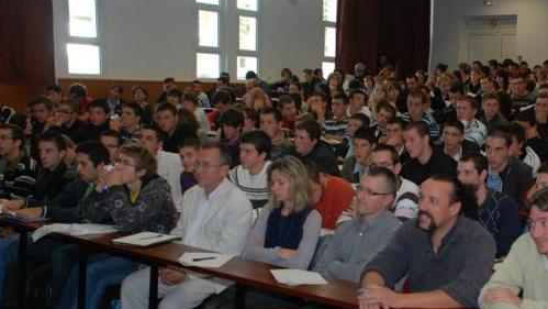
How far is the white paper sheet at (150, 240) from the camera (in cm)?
368.9
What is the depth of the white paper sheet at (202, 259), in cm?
335.1
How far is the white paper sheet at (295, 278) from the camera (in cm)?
308.7
